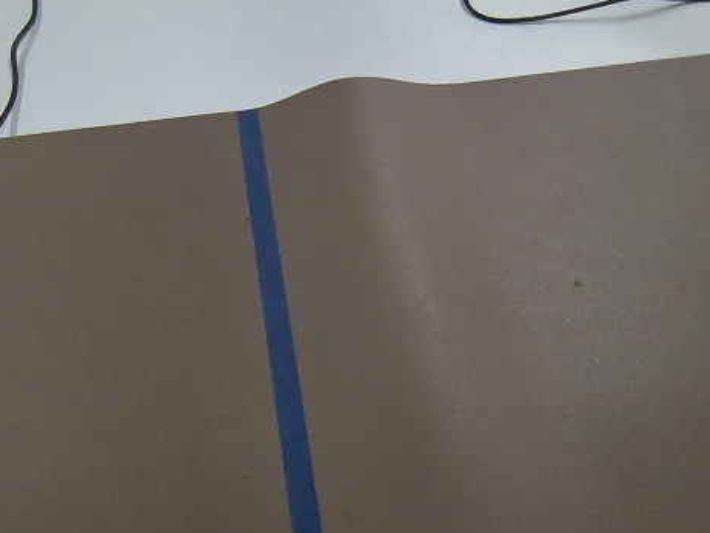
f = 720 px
what is distance of pixel (277, 324) to the camera
Answer in mm.
279
Could you estimate how far pixel (302, 464) is from the camera? Answer in mm.
249
Which is the far one, pixel (481, 179) or pixel (193, 355)?
pixel (481, 179)
Estimate, in the real 3D scene, the distance from pixel (193, 355) to pixel (481, 179). Answer in mm.
146
